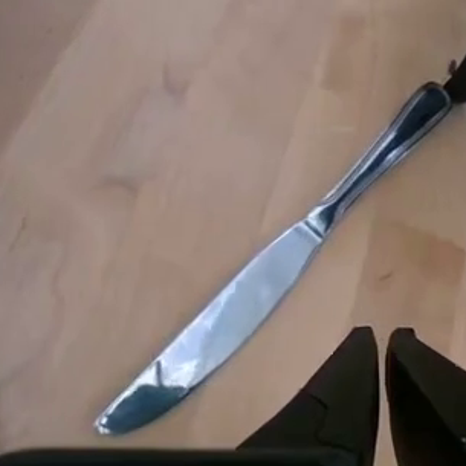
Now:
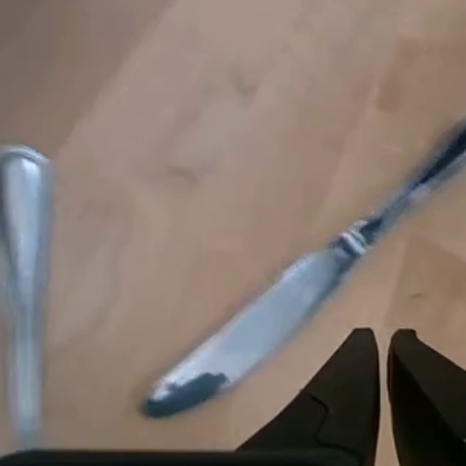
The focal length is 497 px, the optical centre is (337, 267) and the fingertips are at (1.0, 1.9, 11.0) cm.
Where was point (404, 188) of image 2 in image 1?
[361, 166]
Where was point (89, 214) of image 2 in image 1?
[25, 240]
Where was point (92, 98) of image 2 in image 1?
[16, 119]
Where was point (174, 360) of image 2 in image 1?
[127, 377]
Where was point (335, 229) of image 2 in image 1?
[289, 221]
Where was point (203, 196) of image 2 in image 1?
[146, 204]
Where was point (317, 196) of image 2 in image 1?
[266, 188]
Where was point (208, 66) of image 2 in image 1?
[139, 67]
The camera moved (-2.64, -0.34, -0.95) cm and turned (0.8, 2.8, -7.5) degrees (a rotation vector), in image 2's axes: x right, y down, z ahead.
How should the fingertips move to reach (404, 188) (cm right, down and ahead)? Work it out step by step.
In image 1: (361, 166)
Lens distortion: small
Corrected for the turn = (361, 166) rotated by (-0.8, -2.8, 7.5) degrees = (349, 176)
Disparity in x = 349 − 404 = -55 px
Pixels from centre = 349 − 337 = 12 px
Depth = (focal length × move right − pixels from centre × move ahead) ÷ disparity = (497 × (-2.64) − 12 × (-0.95)) ÷ (-55) = (-1312.08 − (-11.4)) ÷ (-55) = -1300.68 ÷ (-55) = 23.6 cm
Right of the camera = (x − centre x) × depth ÷ focal length = (404 − 337) × 23.6 ÷ 497 = 3.2 cm
Down from the camera = (y − centre y) × depth ÷ focal length = (188 − 267) × 23.6 ÷ 497 = -3.8 cm
Offset = (right, down, depth) − fingertips = (3.2, -3.8, 23.6) − (1.0, 1.9, 11.0) = (2.2, -5.7, 12.6) cm
Would closing now pinch that exact spot? no
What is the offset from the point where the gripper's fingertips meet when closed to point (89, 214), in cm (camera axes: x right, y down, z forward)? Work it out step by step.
In image 1: (25, 240)
Lens distortion: small
Corrected for the turn = (25, 240) rotated by (-0.8, -2.8, 7.5) degrees = (-3, 203)
Disparity in x = -3 − 89 = -92 px
Pixels from centre = -3 − 337 = -340 px
Depth = (focal length × move right − pixels from centre × move ahead) ÷ disparity = (497 × (-2.64) − (-340) × (-0.95)) ÷ (-92) = (-1312.08 − 323) ÷ (-92) = -1635.08 ÷ (-92) = 17.8 cm
Right of the camera = (x − centre x) × depth ÷ focal length = (89 − 337) × 17.8 ÷ 497 = -8.9 cm
Down from the camera = (y − centre y) × depth ÷ focal length = (214 − 267) × 17.8 ÷ 497 = -1.9 cm
Offset = (right, down, depth) − fingertips = (-8.9, -1.9, 17.8) − (1.0, 1.9, 11.0) = (-9.9, -3.8, 6.8) cm
Would closing now pinch that exact spot? no
